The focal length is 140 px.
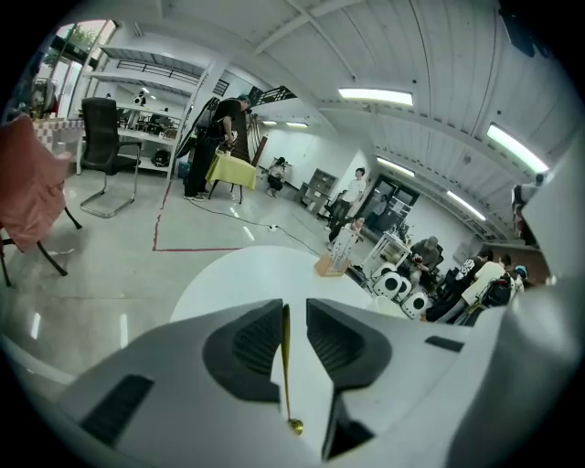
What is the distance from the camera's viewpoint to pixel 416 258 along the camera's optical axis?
70.09 inches

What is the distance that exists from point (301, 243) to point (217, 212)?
1.231 metres

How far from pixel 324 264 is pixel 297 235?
1852 mm

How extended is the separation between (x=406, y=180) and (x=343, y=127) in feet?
8.989

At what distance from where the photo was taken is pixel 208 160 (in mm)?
1454

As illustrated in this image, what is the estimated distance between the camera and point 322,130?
402.8 centimetres

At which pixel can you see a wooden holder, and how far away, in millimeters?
(331, 265), 364 millimeters

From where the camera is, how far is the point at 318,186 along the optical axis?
13.558 ft

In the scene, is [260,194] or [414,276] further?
[260,194]

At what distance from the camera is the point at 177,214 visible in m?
1.206

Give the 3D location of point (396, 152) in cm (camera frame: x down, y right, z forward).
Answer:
(-244.4, 295.7, 314.4)

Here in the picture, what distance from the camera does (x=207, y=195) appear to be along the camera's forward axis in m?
1.881

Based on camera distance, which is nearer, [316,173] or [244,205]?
[244,205]

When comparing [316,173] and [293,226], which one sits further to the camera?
[316,173]

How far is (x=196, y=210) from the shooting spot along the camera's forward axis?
1423 mm

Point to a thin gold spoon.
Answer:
(284, 365)

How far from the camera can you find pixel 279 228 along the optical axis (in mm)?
2093

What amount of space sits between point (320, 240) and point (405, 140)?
3.177m

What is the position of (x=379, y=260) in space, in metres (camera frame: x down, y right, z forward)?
(0.703, 2.362, 3.474)
